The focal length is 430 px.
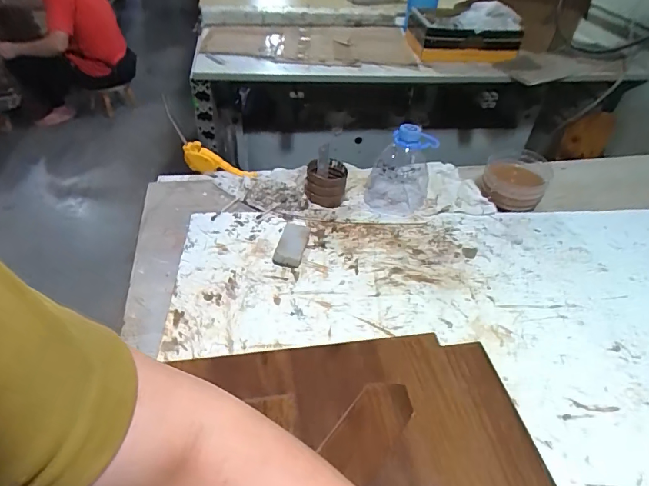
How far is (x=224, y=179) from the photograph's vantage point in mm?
740

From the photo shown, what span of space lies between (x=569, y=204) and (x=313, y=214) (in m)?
0.47

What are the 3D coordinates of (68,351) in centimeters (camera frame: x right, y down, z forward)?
(-11.3, 4.8, 18.8)

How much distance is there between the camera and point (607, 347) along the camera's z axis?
1.697 feet

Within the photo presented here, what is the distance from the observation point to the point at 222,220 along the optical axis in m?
0.65

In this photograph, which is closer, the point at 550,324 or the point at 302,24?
the point at 550,324

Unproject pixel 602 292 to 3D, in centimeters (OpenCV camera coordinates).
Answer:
(37.8, 6.7, 58.2)

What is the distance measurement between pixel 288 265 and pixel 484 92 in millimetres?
1023

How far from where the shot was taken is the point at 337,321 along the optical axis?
20.55 inches

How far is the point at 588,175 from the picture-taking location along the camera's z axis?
82.1 centimetres

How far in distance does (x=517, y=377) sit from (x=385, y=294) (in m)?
0.18

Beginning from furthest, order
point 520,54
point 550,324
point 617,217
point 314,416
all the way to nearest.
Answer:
point 520,54
point 617,217
point 550,324
point 314,416

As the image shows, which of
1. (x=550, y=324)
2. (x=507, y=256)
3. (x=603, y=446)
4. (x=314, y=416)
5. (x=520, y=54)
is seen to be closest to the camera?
(x=314, y=416)

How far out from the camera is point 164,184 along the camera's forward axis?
0.74 metres

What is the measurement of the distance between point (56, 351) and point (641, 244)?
0.77 metres

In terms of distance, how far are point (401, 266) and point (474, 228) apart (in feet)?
0.52

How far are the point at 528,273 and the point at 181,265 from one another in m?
0.48

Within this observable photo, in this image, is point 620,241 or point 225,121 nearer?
point 620,241

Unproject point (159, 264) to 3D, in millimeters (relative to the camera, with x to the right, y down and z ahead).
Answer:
(-224, 30, 581)

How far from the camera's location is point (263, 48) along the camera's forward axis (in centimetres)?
147.4

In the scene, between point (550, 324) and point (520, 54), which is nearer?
point (550, 324)

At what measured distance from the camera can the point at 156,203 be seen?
2.271 feet

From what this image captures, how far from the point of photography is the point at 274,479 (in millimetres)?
223
